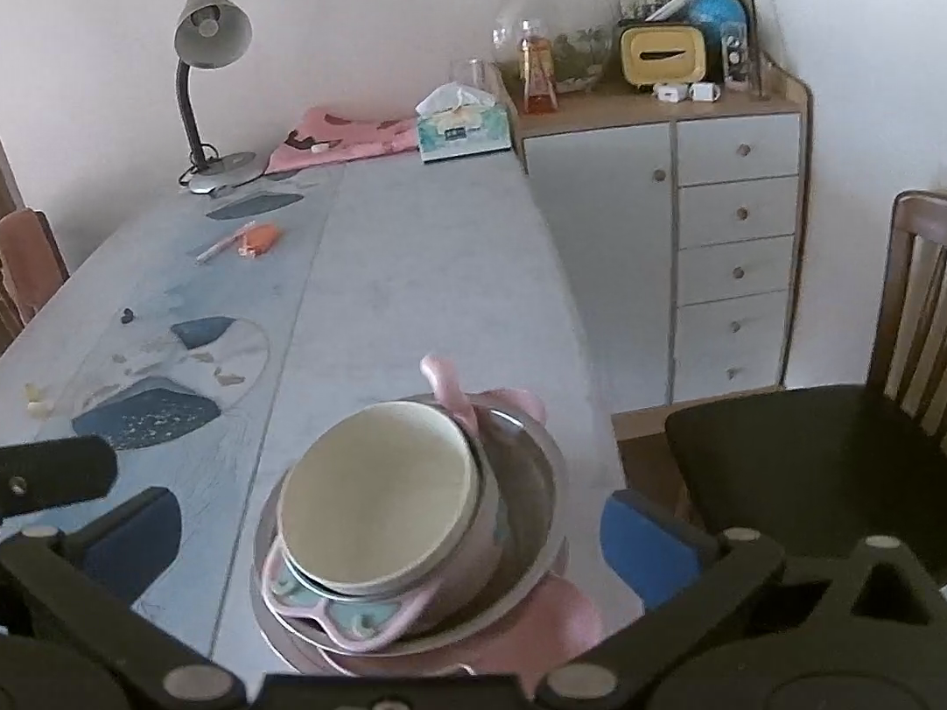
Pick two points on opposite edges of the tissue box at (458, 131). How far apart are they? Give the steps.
True size ~ 16.2 cm
Edge pixels: (418, 138), (509, 123)
Apparent size = sqrt((509 - 418)**2 + (138 - 123)**2) = 92 px
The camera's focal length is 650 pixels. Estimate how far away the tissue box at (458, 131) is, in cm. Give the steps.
Distance = focal length * true size / apparent size = 650 * 16.2 / 92 = 114.5 cm
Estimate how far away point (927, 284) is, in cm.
73.9
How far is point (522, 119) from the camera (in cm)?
117.5
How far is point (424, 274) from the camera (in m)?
0.790
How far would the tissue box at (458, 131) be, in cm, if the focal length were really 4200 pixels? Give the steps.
Distance = focal length * true size / apparent size = 4200 * 16.2 / 92 = 739.6 cm
